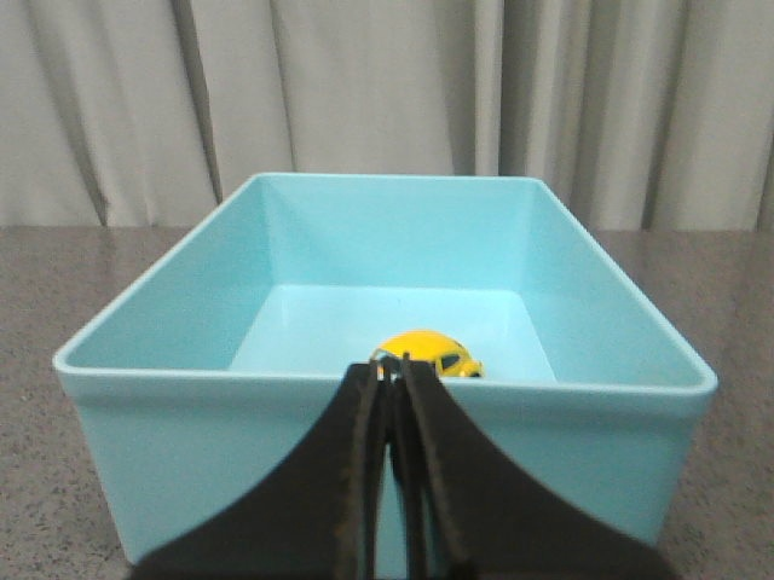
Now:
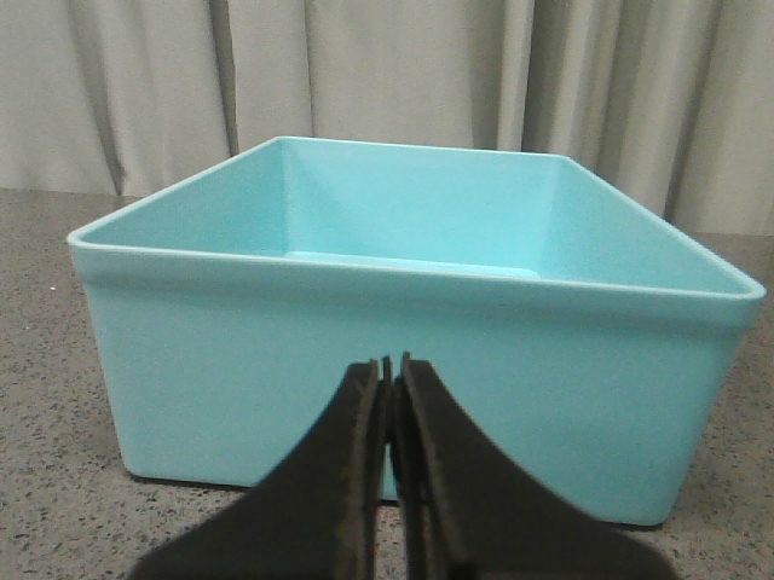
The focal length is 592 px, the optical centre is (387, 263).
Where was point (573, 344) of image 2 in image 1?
[539, 439]
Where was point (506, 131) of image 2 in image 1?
[483, 137]
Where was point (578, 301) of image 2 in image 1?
[541, 403]
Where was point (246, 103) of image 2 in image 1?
[222, 128]
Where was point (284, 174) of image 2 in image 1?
[265, 211]
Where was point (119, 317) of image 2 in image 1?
[107, 436]
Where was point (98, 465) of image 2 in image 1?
[102, 557]
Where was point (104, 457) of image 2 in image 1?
[107, 547]
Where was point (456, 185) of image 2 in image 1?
[435, 211]
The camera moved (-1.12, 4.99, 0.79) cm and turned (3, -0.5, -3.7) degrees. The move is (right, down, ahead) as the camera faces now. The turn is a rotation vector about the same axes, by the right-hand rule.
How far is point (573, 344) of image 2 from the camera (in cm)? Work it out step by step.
In image 1: (539, 439)
Lens distortion: small
Without the rotation = (539, 439) rotated by (-3, 0.5, 3.7) degrees = (534, 484)
Shift in y = 484 - 344 = 140 px
Pixels from centre = 484 - 263 = 221 px
Depth = (focal length · move down - pixels from centre · move ahead) / shift = (592 · 4.99 - 221 · 0.79) / 140 = (2954.08 - 174.59) / 140 = 2779.49 / 140 = 19.9 cm
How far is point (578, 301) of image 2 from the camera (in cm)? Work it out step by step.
In image 1: (541, 403)
Lens distortion: small
Without the rotation = (541, 403) rotated by (-3, 0.5, 3.7) degrees = (538, 447)
Shift in y = 447 - 301 = 146 px
Pixels from centre = 447 - 263 = 184 px
Depth = (focal length · move down - pixels from centre · move ahead) / shift = (592 · 4.99 - 184 · 0.79) / 146 = (2954.08 - 145.36) / 146 = 2808.72 / 146 = 19.2 cm
